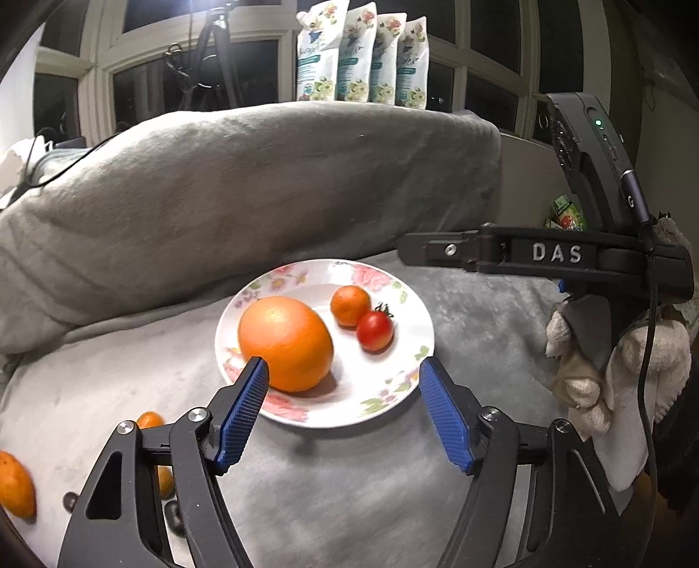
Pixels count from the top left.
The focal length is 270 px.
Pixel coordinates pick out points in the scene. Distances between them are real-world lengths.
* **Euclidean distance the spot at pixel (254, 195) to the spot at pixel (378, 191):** 0.15 m
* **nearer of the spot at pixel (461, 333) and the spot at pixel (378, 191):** the spot at pixel (461, 333)
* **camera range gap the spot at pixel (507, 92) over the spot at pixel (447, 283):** 0.81 m
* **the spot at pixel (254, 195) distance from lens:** 0.23 m
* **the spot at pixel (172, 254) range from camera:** 0.22 m
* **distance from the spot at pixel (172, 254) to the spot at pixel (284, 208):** 0.12 m
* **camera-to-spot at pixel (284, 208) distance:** 0.25 m
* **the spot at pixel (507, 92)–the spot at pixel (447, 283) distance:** 1.73 m
